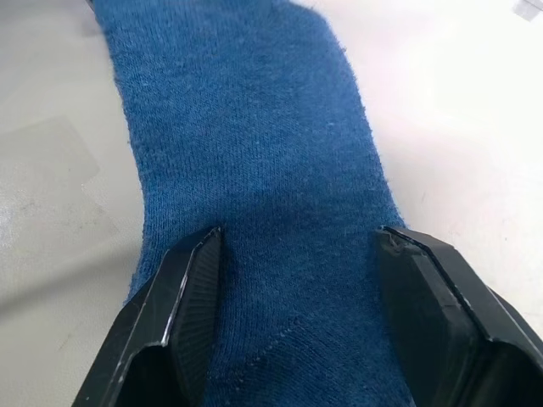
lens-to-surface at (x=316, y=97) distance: 4.6 in
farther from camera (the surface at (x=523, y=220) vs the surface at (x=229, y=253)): the surface at (x=523, y=220)
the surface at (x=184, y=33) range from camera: 4.5 in
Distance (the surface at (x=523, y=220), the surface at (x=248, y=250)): 4.0 in
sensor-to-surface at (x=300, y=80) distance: 4.6 in
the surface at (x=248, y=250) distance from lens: 3.8 in
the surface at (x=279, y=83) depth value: 4.6 in
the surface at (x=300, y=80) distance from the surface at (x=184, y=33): 1.7 in
